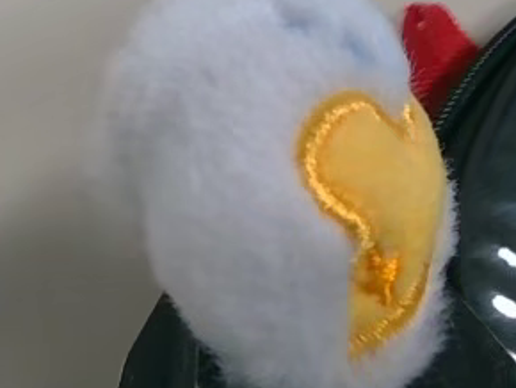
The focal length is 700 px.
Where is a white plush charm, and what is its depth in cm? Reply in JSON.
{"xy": [278, 228], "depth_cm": 5.8}
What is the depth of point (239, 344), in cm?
6.0
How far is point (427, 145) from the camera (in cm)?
7.1
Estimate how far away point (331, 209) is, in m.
0.060
